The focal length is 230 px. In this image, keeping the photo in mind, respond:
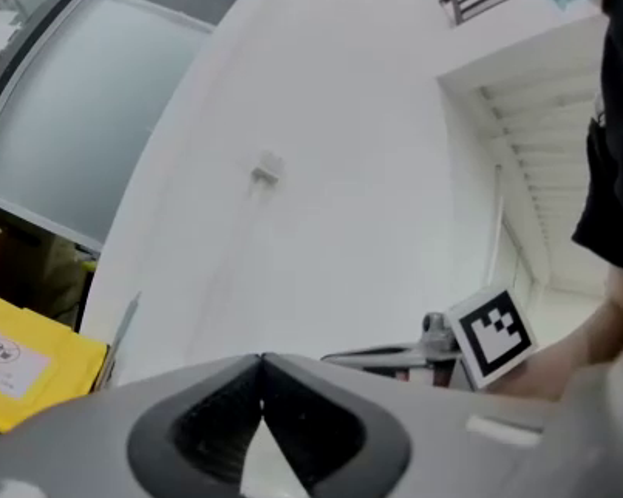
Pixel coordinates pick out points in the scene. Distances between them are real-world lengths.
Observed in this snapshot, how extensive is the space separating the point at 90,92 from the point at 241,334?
1.22m

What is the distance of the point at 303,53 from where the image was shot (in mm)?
781

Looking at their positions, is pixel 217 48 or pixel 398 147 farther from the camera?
pixel 398 147

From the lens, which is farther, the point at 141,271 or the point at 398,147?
the point at 398,147

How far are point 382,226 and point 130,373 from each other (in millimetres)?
1107

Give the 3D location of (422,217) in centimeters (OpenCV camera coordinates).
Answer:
(58.2, -16.0, 121.1)

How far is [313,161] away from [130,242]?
26.04 inches

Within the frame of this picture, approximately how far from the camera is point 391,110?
105.7 cm

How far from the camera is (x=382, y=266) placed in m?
1.06

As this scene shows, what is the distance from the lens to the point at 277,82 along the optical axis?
0.73 meters

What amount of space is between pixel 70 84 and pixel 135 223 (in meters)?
0.87

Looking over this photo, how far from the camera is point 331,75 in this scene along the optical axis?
0.86 meters

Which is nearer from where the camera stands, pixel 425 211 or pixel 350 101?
pixel 350 101

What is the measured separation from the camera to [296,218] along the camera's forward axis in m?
0.80

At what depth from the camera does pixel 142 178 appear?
0.51m

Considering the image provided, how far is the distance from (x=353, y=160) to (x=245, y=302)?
68.8 centimetres

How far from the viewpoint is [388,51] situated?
1.06 metres

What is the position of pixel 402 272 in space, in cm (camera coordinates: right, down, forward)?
(44.4, 11.5, 114.5)

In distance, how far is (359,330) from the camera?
3.339ft

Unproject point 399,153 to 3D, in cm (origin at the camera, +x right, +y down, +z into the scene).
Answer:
(43.6, -44.7, 108.9)

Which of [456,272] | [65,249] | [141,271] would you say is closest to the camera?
[141,271]

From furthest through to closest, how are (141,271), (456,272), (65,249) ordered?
(456,272)
(65,249)
(141,271)

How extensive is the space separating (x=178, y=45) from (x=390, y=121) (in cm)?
109.1
